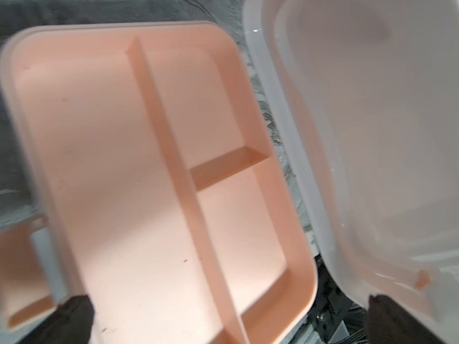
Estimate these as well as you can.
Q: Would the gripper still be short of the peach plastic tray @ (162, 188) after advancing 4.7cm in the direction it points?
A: Yes.
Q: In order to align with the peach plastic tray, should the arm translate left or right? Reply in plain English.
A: Easy: left.
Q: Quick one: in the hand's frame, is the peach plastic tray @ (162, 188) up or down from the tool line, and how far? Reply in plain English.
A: Go 2.2cm down.
